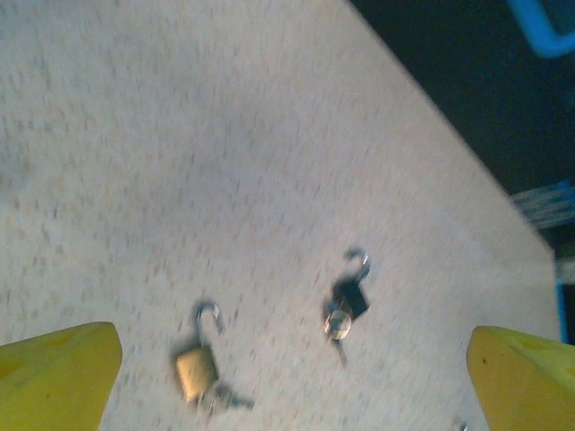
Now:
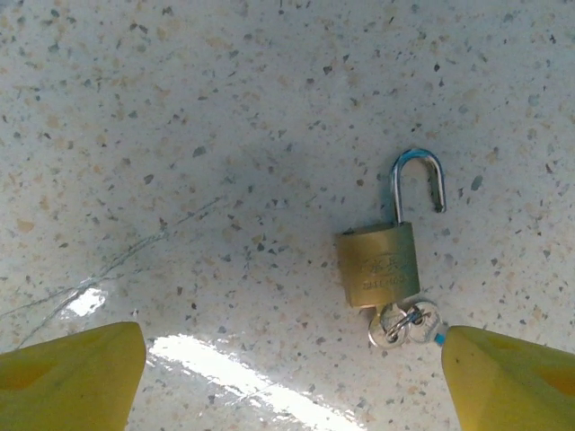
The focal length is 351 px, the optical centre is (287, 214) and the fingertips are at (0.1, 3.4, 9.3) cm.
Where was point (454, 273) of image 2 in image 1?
[234, 364]
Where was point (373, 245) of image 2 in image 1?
[193, 359]
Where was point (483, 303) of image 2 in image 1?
[250, 377]
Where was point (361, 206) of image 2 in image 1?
[182, 340]
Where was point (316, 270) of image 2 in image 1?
[161, 383]
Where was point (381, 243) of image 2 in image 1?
[197, 357]
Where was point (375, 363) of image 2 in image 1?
out of view
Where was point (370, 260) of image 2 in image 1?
[193, 368]
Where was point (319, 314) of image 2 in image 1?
[167, 411]
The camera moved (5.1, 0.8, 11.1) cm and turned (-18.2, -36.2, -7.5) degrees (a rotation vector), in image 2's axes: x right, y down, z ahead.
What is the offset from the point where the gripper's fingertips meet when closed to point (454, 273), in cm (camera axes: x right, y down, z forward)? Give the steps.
Same point in image 1: (234, 364)
Lens distortion: small, but the shift is too small to rely on once the turn is undone
Depth by eye ≈ 12.4 cm
Right of the camera = (x - centre x) × depth / focal length = (454 - 287) × 12.4 / 351 = 5.9 cm
Down from the camera = (y - centre y) × depth / focal length = (273 - 214) × 12.4 / 351 = 2.1 cm
From the fingertips = (right, down, depth) - fingertips = (5.9, 2.1, 12.4) - (0.1, 3.4, 9.3) = (5.8, -1.3, 3.1) cm
Is that point where the fingertips would close? no
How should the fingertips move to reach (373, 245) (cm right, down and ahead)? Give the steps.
Same point in image 1: (193, 359)
Lens distortion: small, but the shift is too small to rely on once the turn is undone
Depth by eye ≈ 10.9 cm
Right of the camera = (x - centre x) × depth / focal length = (373 - 287) × 10.9 / 351 = 2.7 cm
Down from the camera = (y - centre y) × depth / focal length = (245 - 214) × 10.9 / 351 = 1.0 cm
From the fingertips = (right, down, depth) - fingertips = (2.7, 1.0, 10.9) - (0.1, 3.4, 9.3) = (2.6, -2.4, 1.6) cm
Is that point where the fingertips would close? no
